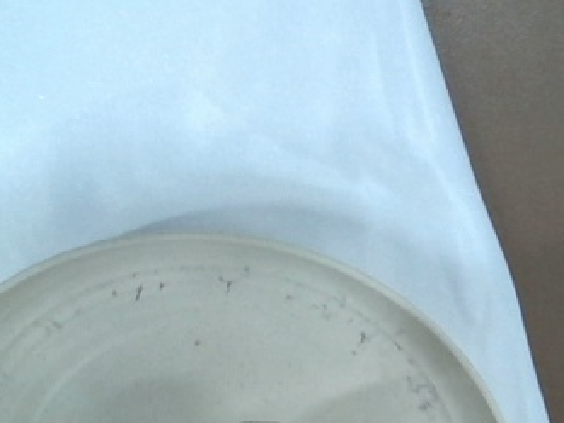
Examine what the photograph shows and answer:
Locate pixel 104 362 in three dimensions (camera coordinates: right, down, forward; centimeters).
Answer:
(-6.3, 5.4, 23.7)

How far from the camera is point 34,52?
0.226 metres

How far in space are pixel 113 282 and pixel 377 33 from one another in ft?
0.400

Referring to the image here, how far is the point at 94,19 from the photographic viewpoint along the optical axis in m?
0.224

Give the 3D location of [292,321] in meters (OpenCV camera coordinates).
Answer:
(0.004, 0.039, 0.232)

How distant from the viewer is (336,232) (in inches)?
9.10

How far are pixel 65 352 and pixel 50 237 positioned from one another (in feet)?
0.134

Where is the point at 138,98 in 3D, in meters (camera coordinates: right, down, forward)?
(-0.047, -0.037, 0.227)

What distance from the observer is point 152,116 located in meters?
0.228

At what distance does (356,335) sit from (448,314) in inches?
1.36

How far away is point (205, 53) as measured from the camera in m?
0.224

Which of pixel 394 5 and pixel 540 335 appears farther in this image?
pixel 540 335

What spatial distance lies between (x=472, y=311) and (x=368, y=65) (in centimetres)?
9.4

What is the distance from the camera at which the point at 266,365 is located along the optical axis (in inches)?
9.28

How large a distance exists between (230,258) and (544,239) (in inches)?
4.50

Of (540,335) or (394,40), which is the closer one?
(394,40)

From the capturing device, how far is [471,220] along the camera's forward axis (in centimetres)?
22.9

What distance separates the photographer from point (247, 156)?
0.749 feet

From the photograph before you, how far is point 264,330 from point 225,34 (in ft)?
0.331

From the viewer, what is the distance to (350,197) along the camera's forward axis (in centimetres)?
22.9
